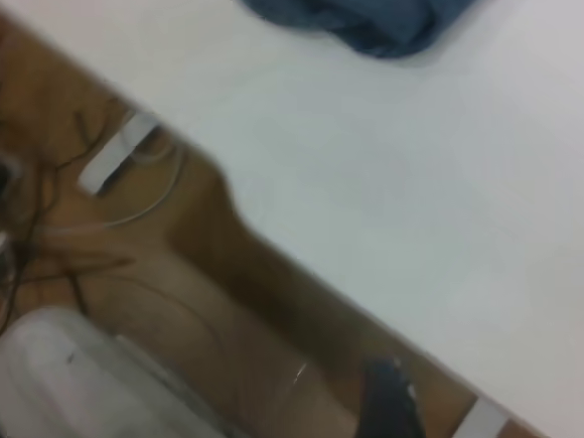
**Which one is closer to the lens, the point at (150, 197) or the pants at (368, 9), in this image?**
pants at (368, 9)

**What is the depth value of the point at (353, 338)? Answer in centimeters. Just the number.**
121

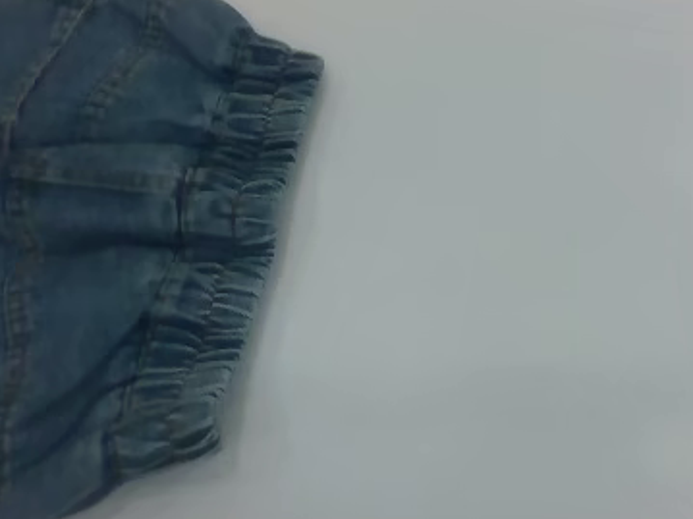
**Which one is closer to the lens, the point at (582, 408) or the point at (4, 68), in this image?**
point at (582, 408)

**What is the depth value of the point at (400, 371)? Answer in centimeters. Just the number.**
46

